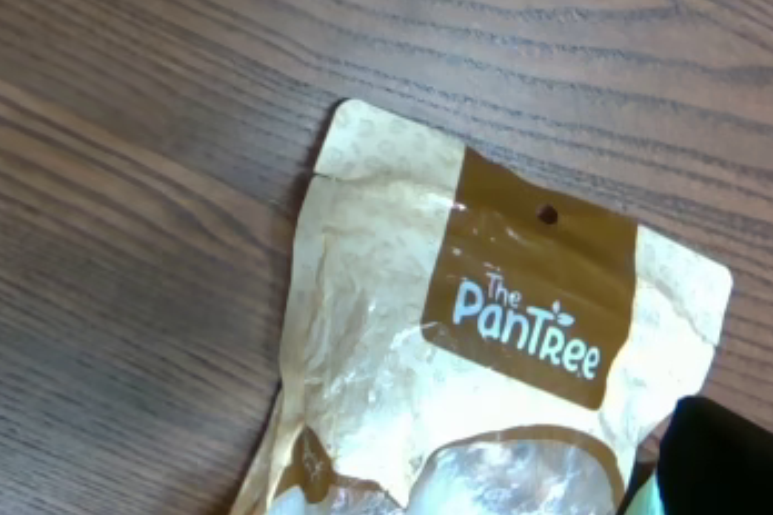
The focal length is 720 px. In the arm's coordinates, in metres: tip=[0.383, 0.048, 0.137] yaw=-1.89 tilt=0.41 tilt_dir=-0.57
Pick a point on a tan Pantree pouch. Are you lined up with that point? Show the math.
Tan Pantree pouch: pixel (505, 318)
Spot straight below the gripper: (256, 251)
Offset right in the image ≈ 0.072 m
Offset up in the image ≈ -0.015 m
Image right, in the arm's axes = (cos(yaw), sin(yaw)) = (cos(-1.89), sin(-1.89)) = (-0.314, -0.949)
Image up, in the arm's axes = (-sin(yaw), cos(yaw)) = (0.949, -0.314)
Move = offset right × image right + offset up × image up = 0.072 × (-0.314, -0.949) + (-0.015) × (0.949, -0.314) = (-0.037, -0.064) m
Goal = tip + move = (0.383, 0.048) + (-0.037, -0.064) = (0.346, -0.016) m
Length of the move = √((-0.037)² + (-0.064)²) = 0.074 m
Lined up (within 0.02 m)? 0.074 ≥ 0.02, so no
